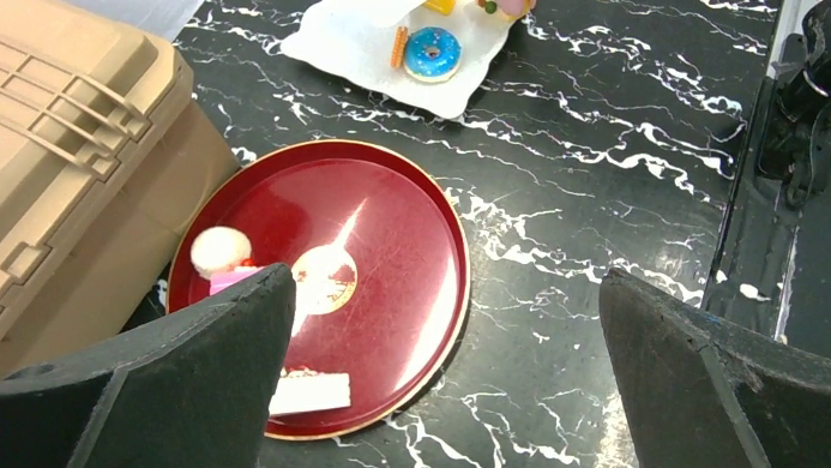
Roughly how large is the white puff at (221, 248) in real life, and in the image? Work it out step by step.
Physical size ≈ 5.8 cm
Endpoints: (191, 260), (248, 238)
Apparent size = sqrt((248 - 191)^2 + (260 - 238)^2) = 61 px
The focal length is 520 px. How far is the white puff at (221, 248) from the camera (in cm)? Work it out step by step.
Distance from the camera = focal length * physical size / apparent size = 520 * 5.8 / 61 = 49.4 cm
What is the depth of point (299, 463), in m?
0.47
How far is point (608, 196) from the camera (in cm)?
54.9
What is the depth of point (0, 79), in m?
0.38
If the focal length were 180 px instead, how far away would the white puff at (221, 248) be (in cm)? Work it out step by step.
Distance from the camera = focal length * physical size / apparent size = 180 * 5.8 / 61 = 17.1 cm
